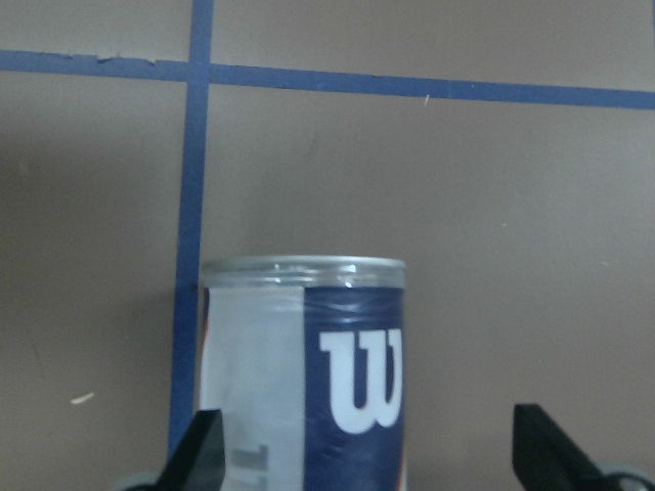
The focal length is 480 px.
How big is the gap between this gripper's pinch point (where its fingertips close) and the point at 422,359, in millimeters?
66

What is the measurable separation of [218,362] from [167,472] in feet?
0.13

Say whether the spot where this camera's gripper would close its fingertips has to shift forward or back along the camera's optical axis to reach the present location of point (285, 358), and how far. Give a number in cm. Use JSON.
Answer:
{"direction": "back", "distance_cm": 1.9}

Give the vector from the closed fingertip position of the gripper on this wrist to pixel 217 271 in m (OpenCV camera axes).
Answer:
(-0.059, -0.047, 0.041)

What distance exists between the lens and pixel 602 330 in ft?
0.75

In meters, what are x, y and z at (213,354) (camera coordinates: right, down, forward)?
(-0.037, 0.034, 0.151)

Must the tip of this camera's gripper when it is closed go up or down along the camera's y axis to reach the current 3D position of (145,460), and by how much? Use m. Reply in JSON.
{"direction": "down", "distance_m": 0.033}

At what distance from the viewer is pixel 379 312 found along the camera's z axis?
0.526 feet

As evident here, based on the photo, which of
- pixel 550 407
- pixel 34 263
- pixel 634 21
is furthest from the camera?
pixel 634 21

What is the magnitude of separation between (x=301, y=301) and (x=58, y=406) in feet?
0.42

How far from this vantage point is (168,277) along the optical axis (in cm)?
20.8

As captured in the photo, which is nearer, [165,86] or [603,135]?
[165,86]

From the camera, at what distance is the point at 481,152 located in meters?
0.23

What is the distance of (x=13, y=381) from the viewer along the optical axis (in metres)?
0.20

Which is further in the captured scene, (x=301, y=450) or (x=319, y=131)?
(x=319, y=131)

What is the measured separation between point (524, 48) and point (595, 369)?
6.41 inches

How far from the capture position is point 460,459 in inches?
8.50

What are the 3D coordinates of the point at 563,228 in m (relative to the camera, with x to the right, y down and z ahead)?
(0.115, -0.009, 0.233)

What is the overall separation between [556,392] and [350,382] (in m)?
0.13

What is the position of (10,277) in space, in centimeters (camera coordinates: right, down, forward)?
(-13.5, 1.3, 20.1)

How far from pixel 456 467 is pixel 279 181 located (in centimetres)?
15.4

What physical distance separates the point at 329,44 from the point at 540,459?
193 millimetres

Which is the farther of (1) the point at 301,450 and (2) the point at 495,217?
(2) the point at 495,217

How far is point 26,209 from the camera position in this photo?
204mm

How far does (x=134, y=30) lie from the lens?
0.713 ft

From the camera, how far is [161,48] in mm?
218

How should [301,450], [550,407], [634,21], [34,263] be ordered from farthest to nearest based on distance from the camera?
[634,21], [550,407], [34,263], [301,450]
